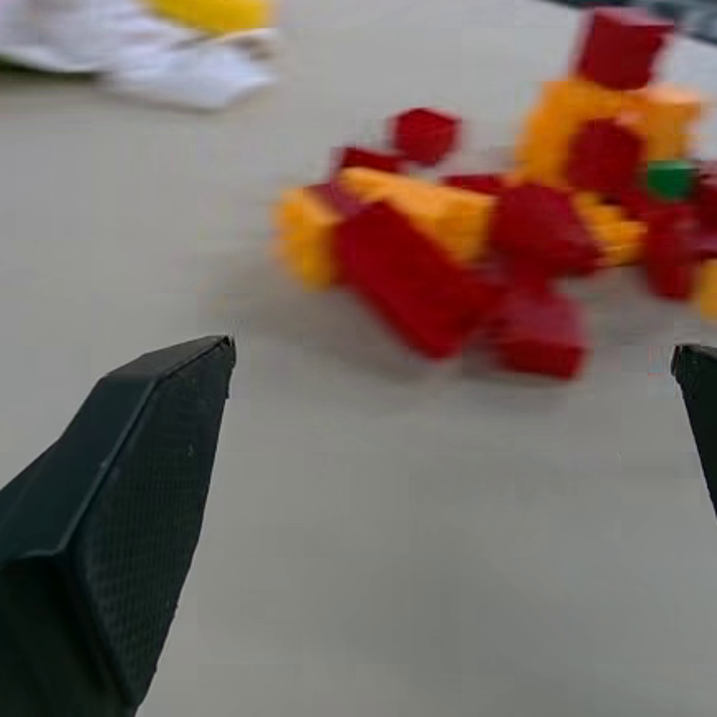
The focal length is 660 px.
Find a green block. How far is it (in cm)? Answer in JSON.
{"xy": [668, 179], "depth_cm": 34.0}
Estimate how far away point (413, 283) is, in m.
0.249
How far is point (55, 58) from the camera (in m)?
0.407
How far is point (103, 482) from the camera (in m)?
0.061
